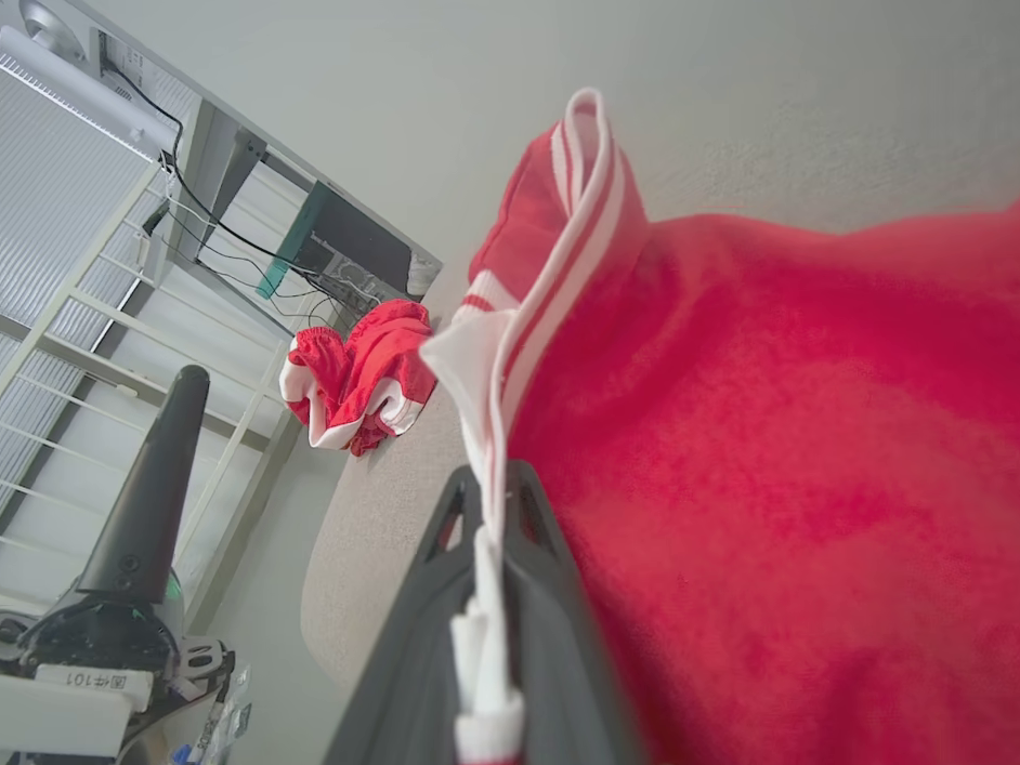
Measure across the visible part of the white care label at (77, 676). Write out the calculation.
True size ≈ 3.1 cm
Opposite edges: (37, 668), (151, 693)
Apparent size = √((151 − 37)² + (693 − 668)²) = 117 px
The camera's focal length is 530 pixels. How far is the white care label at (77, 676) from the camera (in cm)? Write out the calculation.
Distance from the camera = focal length × true size ÷ apparent size = 530 × 3.1 ÷ 117 = 14.0 cm
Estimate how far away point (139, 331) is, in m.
2.12
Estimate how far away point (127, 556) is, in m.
0.16
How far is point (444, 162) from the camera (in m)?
0.87
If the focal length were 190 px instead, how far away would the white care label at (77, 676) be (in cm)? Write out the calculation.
Distance from the camera = focal length × true size ÷ apparent size = 190 × 3.1 ÷ 117 = 5.0 cm
